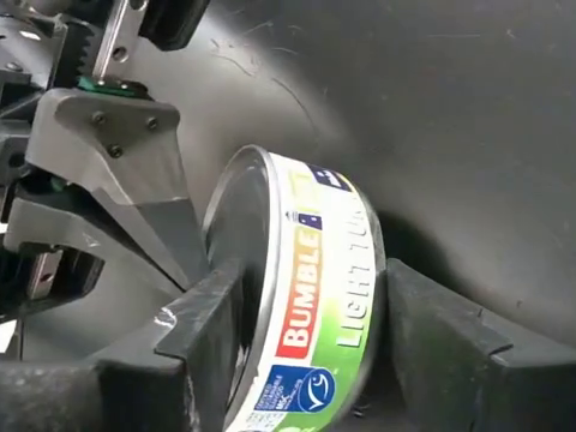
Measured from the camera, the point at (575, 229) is 101 millimetres away.
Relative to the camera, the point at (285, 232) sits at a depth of 92 millimetres.
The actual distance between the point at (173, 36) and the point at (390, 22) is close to 94 millimetres.
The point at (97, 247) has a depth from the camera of 144 millimetres.
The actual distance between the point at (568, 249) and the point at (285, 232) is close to 73 millimetres.
